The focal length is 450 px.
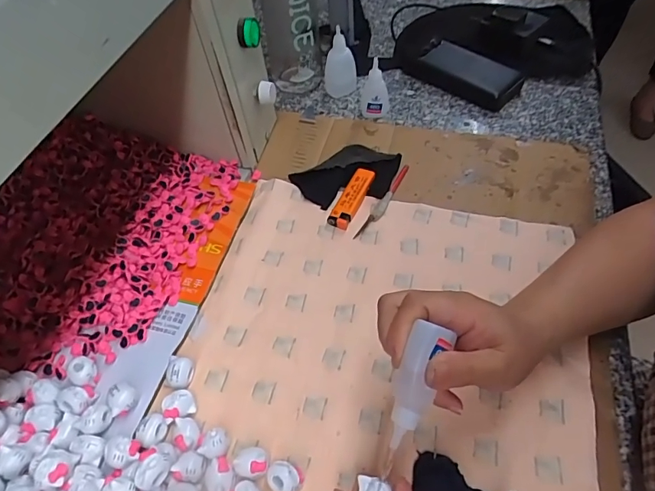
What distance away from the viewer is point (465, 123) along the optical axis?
564 millimetres

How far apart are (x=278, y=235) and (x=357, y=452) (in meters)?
0.225

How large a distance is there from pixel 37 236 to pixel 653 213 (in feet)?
1.873

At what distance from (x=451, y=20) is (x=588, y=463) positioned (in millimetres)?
600

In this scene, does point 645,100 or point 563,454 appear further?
point 645,100

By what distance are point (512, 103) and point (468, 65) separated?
0.077m

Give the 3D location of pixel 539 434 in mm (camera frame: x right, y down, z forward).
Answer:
(159, 142, 336)

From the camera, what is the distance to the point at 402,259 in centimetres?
44.3

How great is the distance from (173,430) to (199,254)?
0.168 metres

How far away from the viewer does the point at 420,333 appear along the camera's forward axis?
0.259 m

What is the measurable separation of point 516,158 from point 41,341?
1.684 ft

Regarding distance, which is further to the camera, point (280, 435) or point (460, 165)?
point (460, 165)

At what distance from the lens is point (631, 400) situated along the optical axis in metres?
0.352

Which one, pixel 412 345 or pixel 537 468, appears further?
pixel 537 468

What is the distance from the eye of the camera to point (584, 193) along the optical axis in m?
0.475

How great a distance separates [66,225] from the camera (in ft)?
1.534

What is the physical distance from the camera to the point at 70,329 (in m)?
0.401

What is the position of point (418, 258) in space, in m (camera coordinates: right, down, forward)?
(0.090, 0.012, 0.443)

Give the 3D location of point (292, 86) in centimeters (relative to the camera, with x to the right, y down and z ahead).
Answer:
(-4.8, -21.8, 61.5)

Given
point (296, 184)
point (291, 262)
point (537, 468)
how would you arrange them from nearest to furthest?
point (537, 468), point (291, 262), point (296, 184)

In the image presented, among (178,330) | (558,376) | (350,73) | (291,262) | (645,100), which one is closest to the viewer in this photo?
(558,376)

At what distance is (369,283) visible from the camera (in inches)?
17.01

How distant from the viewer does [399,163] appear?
51.2cm
